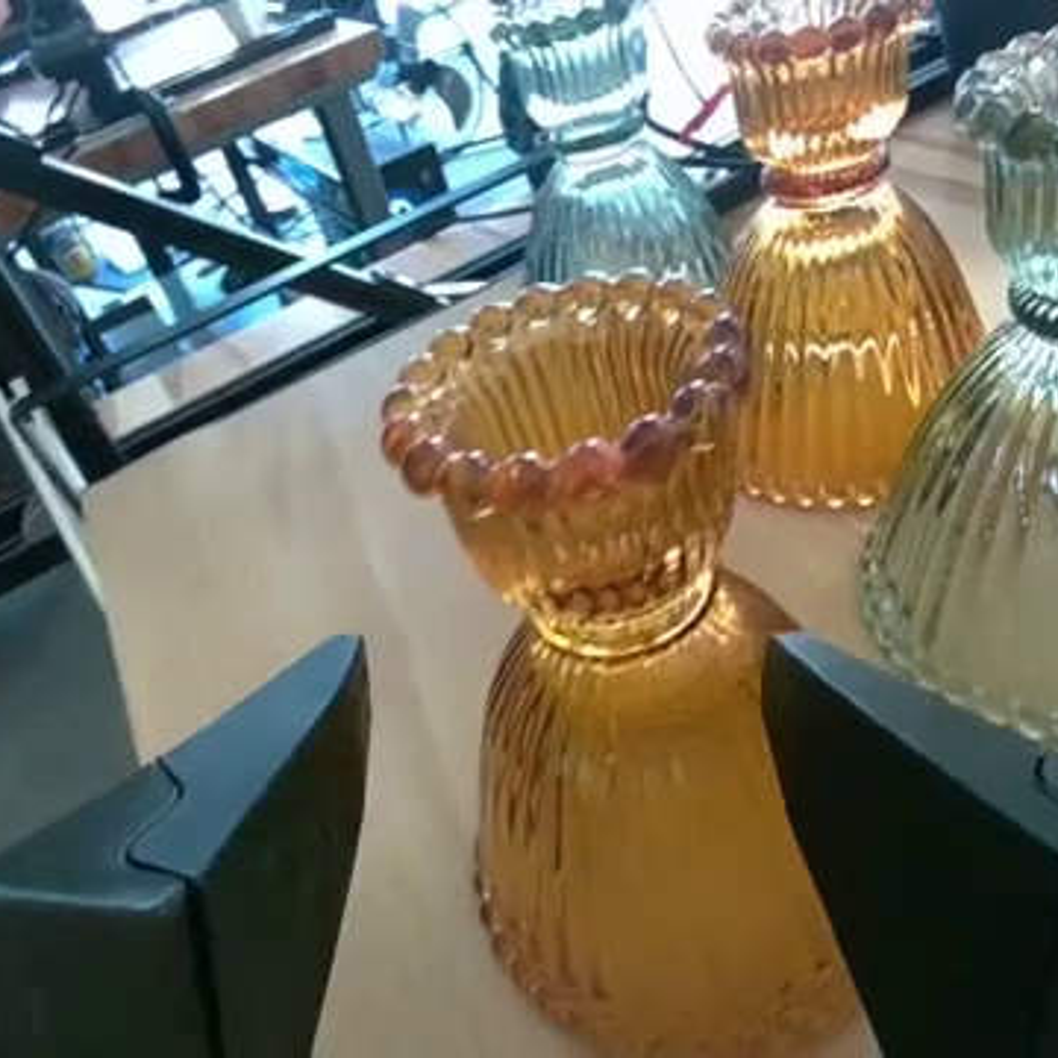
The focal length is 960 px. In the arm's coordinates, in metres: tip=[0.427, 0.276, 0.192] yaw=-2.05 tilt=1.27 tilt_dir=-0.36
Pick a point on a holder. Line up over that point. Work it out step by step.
Holder: at (562, 747)
Spot straight below the gripper: (589, 687)
Gap right in the picture: about -0.006 m
Gap up in the picture: about 0.001 m
Picture right, in the arm's axes = (cos(yaw), sin(yaw)) = (cos(-2.05), sin(-2.05)) = (-0.461, -0.887)
Picture up, in the arm's axes = (-sin(yaw), cos(yaw)) = (0.887, -0.461)
Move = gap right * picture right + gap up * picture up = -0.006 * (-0.461, -0.887) + 0.001 * (0.887, -0.461) = (0.004, 0.005) m
Target = tip + move = (0.427, 0.276) + (0.004, 0.005) = (0.431, 0.281) m
Distance to move = sqrt(0.004^2 + 0.005^2) = 0.006 m
Already lined up (within 0.02 m)? 0.006 < 0.02, so yes
